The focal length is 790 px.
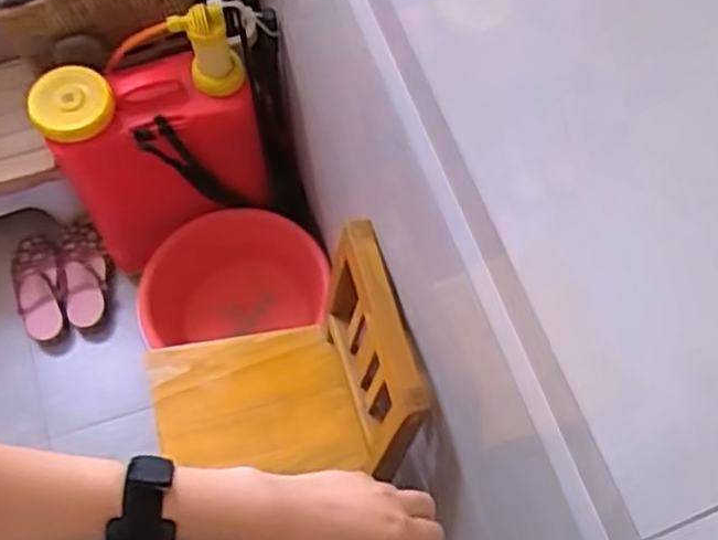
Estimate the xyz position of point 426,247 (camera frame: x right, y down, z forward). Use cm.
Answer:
(11.1, -3.4, 131.0)

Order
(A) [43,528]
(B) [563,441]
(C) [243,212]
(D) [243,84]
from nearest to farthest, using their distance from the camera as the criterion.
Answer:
(A) [43,528], (B) [563,441], (D) [243,84], (C) [243,212]

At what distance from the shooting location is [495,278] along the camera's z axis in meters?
1.287

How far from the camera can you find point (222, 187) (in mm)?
1495

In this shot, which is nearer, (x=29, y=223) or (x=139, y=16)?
(x=139, y=16)

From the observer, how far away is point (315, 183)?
1.355 metres

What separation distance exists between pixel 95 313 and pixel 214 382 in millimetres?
439

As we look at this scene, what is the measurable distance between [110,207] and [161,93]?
0.370 m

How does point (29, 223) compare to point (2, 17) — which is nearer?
point (2, 17)

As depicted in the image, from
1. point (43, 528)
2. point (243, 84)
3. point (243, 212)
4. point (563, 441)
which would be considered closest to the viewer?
point (43, 528)

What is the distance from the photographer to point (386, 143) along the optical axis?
127.6 cm

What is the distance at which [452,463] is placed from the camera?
1.052 meters

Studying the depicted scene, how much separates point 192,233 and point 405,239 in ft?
1.440

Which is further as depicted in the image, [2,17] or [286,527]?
[2,17]

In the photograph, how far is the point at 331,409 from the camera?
3.896ft

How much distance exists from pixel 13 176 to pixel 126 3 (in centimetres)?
41.3

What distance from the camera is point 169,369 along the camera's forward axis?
121.7 cm

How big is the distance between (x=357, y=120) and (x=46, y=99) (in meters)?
0.480

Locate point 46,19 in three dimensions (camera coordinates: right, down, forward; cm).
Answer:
(-48.5, -38.5, 128.1)

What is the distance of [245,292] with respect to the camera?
1577 millimetres

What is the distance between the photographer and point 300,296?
1589 mm

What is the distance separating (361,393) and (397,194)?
380 mm

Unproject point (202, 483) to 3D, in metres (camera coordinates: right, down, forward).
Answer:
(-0.086, 0.118, 0.429)
